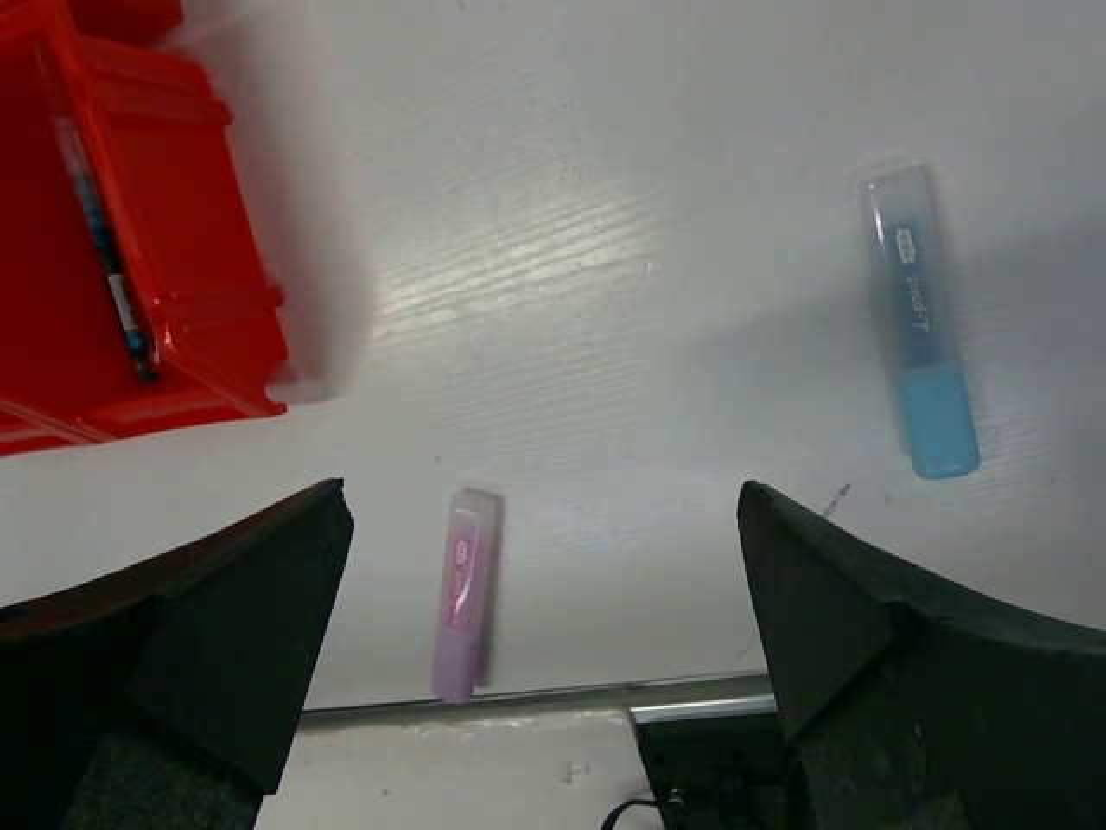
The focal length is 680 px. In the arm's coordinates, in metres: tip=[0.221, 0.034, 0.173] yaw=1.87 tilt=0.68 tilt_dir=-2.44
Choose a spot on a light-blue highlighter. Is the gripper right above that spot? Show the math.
Light-blue highlighter: at (904, 229)
Where the gripper would land: (671, 367)
Gap right in the picture ~ 0.087 m
Gap up in the picture ~ 0.058 m
Picture right, in the arm's axes = (cos(yaw), sin(yaw)) = (cos(1.87), sin(1.87)) = (-0.295, 0.956)
Picture up, in the arm's axes = (-sin(yaw), cos(yaw)) = (-0.956, -0.295)
Move = gap right * picture right + gap up * picture up = 0.087 * (-0.295, 0.956) + 0.058 * (-0.956, -0.295) = (-0.081, 0.066) m
Target = tip + move = (0.221, 0.034) + (-0.081, 0.066) = (0.140, 0.100) m
Distance to move = sqrt((-0.081)**2 + 0.066**2) = 0.104 m
Lined up (within 0.02 m)? 0.104 >= 0.02, so no
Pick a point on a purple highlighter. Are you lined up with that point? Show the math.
Purple highlighter: at (474, 510)
Where the gripper would land: (671, 367)
Gap right in the picture ~ -0.095 m
Gap up in the picture ~ -0.076 m
Picture right, in the arm's axes = (cos(yaw), sin(yaw)) = (cos(1.87), sin(1.87)) = (-0.295, 0.956)
Picture up, in the arm's axes = (-sin(yaw), cos(yaw)) = (-0.956, -0.295)
Move = gap right * picture right + gap up * picture up = -0.095 * (-0.295, 0.956) + (-0.076) * (-0.956, -0.295) = (0.101, -0.068) m
Target = tip + move = (0.221, 0.034) + (0.101, -0.068) = (0.322, -0.034) m
Distance to move = sqrt(0.101**2 + (-0.068)**2) = 0.122 m
Lined up (within 0.02 m)? 0.122 >= 0.02, so no
